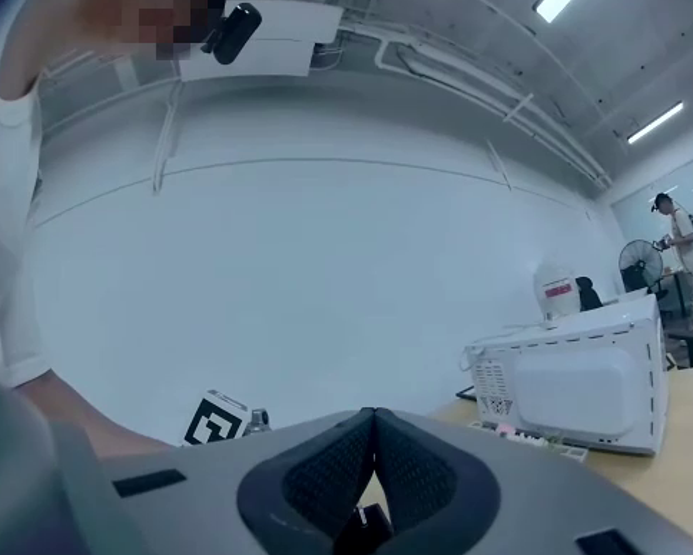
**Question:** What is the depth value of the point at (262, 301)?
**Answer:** 870mm

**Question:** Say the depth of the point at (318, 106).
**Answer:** 1380mm

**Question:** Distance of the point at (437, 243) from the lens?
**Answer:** 1177mm

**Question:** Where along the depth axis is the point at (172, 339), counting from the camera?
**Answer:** 741mm

